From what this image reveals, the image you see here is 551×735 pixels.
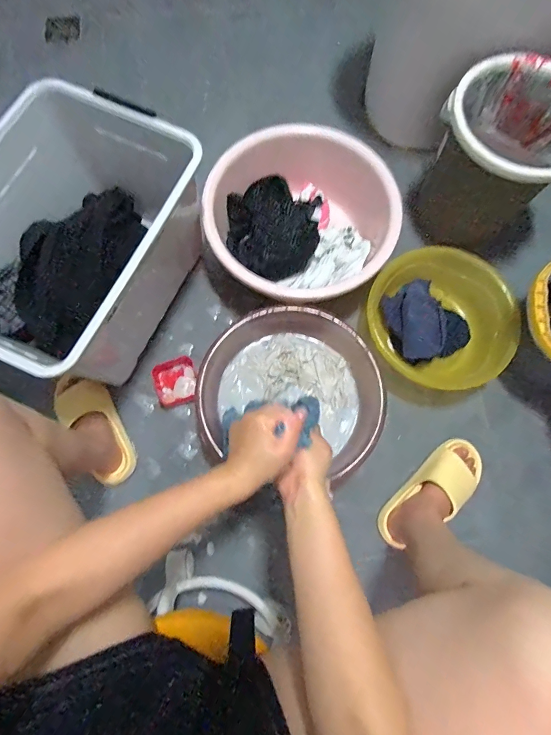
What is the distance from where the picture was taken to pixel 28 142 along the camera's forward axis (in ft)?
2.189

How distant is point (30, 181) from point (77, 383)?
0.386 metres

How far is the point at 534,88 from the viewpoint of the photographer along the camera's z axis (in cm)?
71.0

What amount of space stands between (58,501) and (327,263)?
647mm

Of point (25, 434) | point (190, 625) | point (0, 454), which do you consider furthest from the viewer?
point (190, 625)

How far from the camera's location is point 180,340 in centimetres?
82.9

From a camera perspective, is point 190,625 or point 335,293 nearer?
point 190,625

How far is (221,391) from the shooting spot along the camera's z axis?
0.755 metres

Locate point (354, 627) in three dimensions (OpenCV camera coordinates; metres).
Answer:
(0.070, 0.228, 0.333)

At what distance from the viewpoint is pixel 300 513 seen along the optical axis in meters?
0.409

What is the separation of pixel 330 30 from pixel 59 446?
1.299 meters

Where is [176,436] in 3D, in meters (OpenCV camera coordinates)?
(-0.206, 0.145, 0.791)

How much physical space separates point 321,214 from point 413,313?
0.297 meters

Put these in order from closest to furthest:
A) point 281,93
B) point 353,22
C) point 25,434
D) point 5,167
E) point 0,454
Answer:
point 0,454 < point 25,434 < point 5,167 < point 353,22 < point 281,93

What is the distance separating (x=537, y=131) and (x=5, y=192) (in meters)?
1.008

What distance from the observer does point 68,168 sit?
759mm

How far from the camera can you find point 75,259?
0.718 m

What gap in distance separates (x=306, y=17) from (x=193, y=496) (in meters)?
1.319

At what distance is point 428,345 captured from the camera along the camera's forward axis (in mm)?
793

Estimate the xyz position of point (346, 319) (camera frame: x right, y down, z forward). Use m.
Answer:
(0.163, -0.110, 0.863)

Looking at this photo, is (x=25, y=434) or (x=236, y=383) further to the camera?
(x=236, y=383)

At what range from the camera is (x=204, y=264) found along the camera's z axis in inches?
34.85
